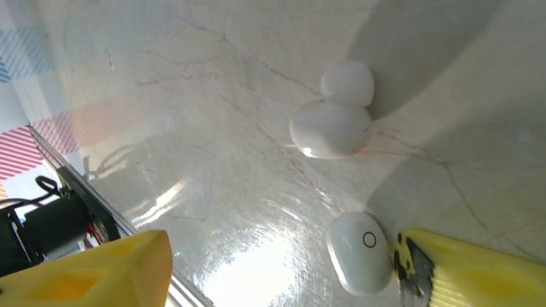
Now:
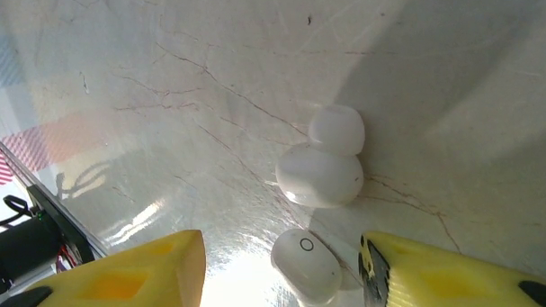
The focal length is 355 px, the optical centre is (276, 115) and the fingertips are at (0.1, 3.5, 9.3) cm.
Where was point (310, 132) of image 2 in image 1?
[322, 87]
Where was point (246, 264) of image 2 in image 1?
[264, 229]
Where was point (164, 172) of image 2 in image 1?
[185, 143]
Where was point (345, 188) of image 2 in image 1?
[355, 139]
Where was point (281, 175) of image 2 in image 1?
[294, 129]
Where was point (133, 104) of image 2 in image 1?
[156, 78]
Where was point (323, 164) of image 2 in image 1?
[334, 116]
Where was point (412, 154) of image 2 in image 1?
[418, 105]
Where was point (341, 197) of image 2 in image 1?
[350, 148]
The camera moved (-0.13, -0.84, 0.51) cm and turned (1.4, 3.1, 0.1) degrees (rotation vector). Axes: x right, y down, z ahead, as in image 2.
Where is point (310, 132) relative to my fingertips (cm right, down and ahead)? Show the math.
In image 1: (322, 87)
Lens distortion: small
Corrected for the turn = (322, 87) rotated by (-1.4, -3.1, -0.1) degrees = (302, 96)
Parallax in y = 96 − 132 = -36 px
Pixels from centre = 96 − 115 = -19 px
Depth = (focal length × move down − pixels from centre × move ahead) / parallax = (355 × (-0.84) − (-19) × 0.51) / (-36) = (-298.2 − (-9.69)) / (-36) = -288.51 / (-36) = 8.0 cm
Right of the camera = (x − centre x) × depth / focal length = (310 − 276) × 8.0 / 355 = 0.8 cm
Down from the camera = (y − centre y) × depth / focal length = (132 − 115) × 8.0 / 355 = 0.4 cm
From the fingertips = (right, down, depth) − fingertips = (0.8, 0.4, 8.0) − (0.1, 3.5, 9.3) = (0.7, -3.1, -1.3) cm
Would the fingertips close on that exact spot? no
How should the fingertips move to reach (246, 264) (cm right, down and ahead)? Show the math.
In image 1: (264, 229)
Lens distortion: small
Corrected for the turn = (264, 229) rotated by (-1.4, -3.1, -0.1) degrees = (245, 239)
Parallax in y = 239 − 264 = -25 px
Pixels from centre = 239 − 115 = 124 px
Depth = (focal length × move down − pixels from centre × move ahead) / parallax = (355 × (-0.84) − 124 × 0.51) / (-25) = (-298.2 − 63.24) / (-25) = -361.44 / (-25) = 14.5 cm
Right of the camera = (x − centre x) × depth / focal length = (246 − 276) × 14.5 / 355 = -1.2 cm
Down from the camera = (y − centre y) × depth / focal length = (264 − 115) × 14.5 / 355 = 6.1 cm
From the fingertips = (right, down, depth) − fingertips = (-1.2, 6.1, 14.5) − (0.1, 3.5, 9.3) = (-1.3, 2.6, 5.2) cm
Would the fingertips close on that exact spot? no
